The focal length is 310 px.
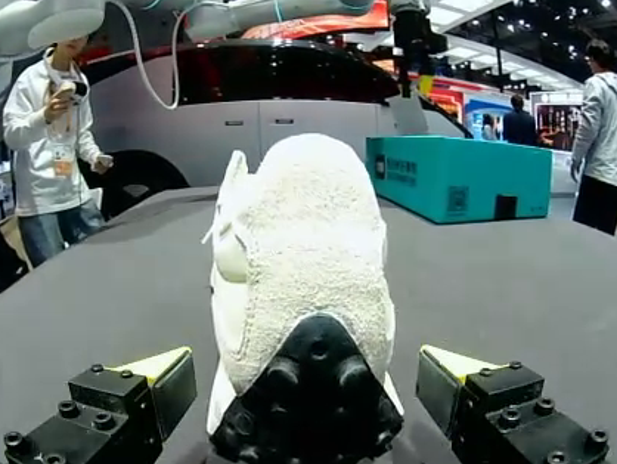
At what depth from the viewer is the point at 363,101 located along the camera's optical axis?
8.823 ft

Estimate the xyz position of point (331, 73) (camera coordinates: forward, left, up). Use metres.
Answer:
(2.586, -0.208, 1.445)

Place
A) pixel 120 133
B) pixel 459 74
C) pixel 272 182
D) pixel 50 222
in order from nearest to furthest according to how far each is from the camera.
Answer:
pixel 272 182
pixel 50 222
pixel 120 133
pixel 459 74

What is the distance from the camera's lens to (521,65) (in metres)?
4.895

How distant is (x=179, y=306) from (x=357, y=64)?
2911 mm

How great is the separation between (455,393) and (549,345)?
0.162 metres

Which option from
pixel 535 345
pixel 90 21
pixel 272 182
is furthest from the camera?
pixel 90 21

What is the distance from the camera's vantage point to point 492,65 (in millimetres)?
5135

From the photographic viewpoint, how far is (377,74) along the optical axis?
8.657ft

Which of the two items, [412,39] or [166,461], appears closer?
[166,461]

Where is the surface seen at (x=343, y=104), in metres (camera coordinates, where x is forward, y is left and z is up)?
(2.644, -0.311, 1.150)

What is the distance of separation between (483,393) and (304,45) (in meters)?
2.984

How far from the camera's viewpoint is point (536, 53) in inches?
168.92

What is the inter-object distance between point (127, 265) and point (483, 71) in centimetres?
709.3

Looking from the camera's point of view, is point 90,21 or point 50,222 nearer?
point 90,21

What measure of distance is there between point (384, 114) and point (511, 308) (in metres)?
2.804

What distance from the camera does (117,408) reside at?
0.061m

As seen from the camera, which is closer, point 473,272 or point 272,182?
point 272,182

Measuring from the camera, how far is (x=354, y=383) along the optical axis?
0.272 ft

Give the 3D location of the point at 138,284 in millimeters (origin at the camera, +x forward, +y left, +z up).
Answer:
(287, 177, -53)

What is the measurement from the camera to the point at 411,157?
21.36 inches

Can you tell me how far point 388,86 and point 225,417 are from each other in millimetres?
3060

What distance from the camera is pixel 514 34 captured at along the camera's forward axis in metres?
4.199
